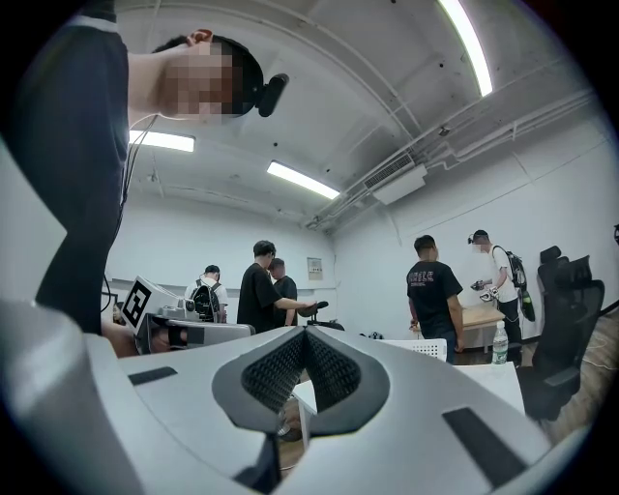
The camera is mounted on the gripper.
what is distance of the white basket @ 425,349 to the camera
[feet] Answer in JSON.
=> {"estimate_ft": 1.5}
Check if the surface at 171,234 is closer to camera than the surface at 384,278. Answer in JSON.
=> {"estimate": true}
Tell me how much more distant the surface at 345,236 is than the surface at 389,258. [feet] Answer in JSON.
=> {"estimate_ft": 3.5}
